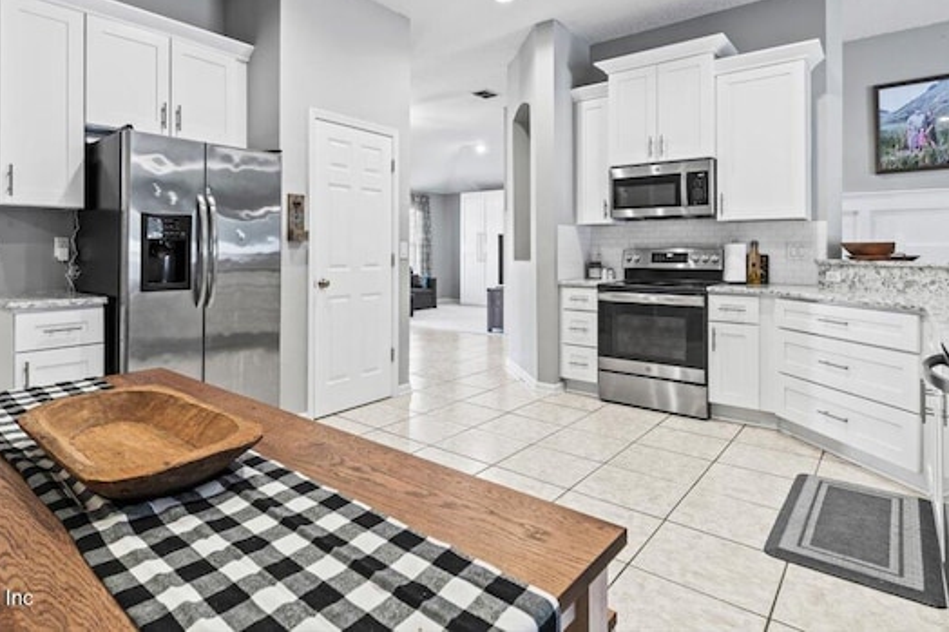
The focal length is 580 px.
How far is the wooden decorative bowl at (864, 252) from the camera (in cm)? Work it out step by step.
Opposite edges: (843, 250), (895, 250)
Real size ≈ 33.1 cm
Size in pixels = 895 - 843 = 52 px
Depth = focal length × real size / size in pixels = 580 × 33.1 / 52 = 369.2 cm
